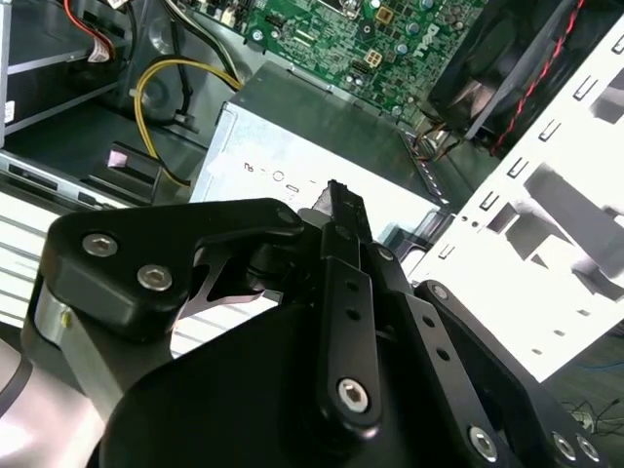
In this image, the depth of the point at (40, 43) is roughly 0.239 meters.
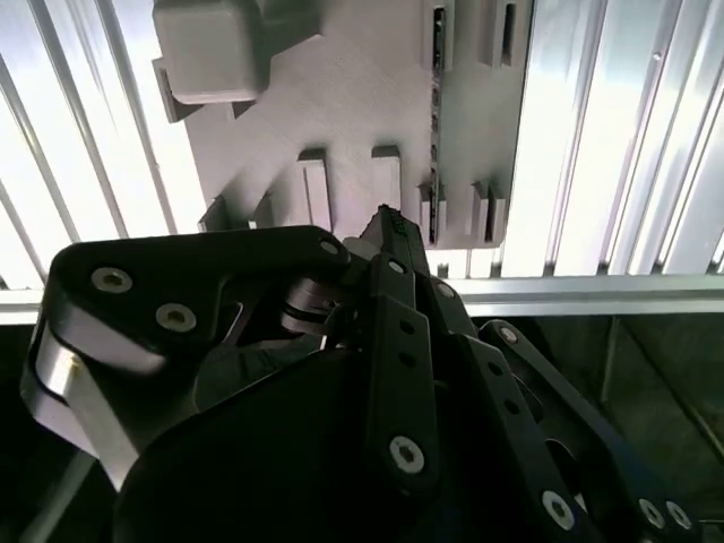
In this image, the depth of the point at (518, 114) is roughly 0.271 meters.
